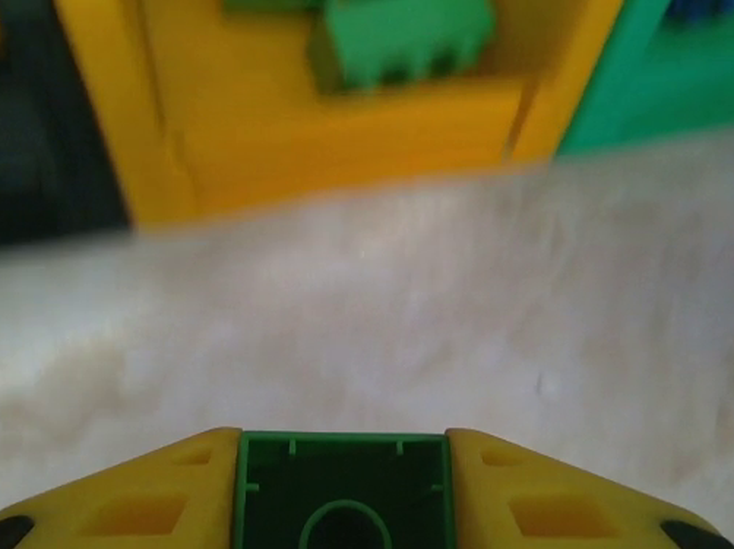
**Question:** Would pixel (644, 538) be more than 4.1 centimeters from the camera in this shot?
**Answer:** yes

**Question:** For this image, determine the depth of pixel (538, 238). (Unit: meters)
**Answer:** 0.209

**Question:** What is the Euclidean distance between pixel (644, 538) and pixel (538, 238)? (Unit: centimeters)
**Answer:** 15.5

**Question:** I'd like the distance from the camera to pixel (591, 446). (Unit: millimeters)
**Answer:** 217

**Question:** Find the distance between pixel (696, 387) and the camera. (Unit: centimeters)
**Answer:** 22.9

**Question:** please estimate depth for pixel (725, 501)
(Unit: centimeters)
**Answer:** 23.3

